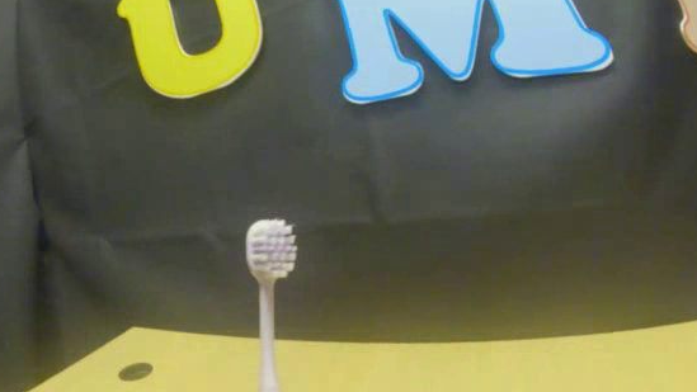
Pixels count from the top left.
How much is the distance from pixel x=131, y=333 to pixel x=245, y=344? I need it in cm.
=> 24.6
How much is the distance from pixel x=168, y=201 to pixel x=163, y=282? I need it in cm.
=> 18.7
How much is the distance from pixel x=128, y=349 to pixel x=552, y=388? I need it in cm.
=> 61.7
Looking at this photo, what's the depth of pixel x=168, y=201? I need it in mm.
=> 704
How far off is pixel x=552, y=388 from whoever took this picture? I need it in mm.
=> 354
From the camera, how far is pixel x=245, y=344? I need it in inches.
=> 22.3
